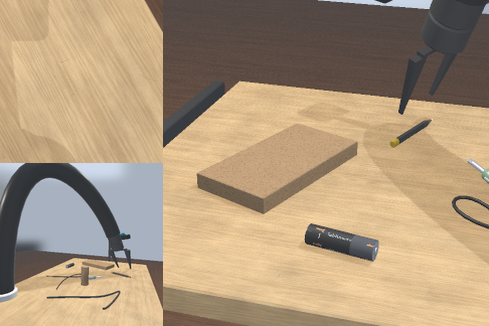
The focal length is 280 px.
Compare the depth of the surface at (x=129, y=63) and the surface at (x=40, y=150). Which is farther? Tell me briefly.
Looks like the surface at (x=129, y=63).
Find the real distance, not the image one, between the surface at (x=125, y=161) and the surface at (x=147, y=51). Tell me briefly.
Roughly 81 millimeters.
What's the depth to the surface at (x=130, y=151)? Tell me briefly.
193 millimeters.
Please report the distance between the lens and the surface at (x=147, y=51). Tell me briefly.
Depth: 211 millimeters.
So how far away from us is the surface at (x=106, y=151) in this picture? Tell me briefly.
I'd estimate 188 millimeters.
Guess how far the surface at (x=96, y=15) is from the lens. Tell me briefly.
I'd estimate 207 millimeters.
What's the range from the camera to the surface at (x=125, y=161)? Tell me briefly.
Somewhere near 190 millimeters.
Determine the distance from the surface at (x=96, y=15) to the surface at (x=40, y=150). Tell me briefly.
Straight line: 103 millimeters.
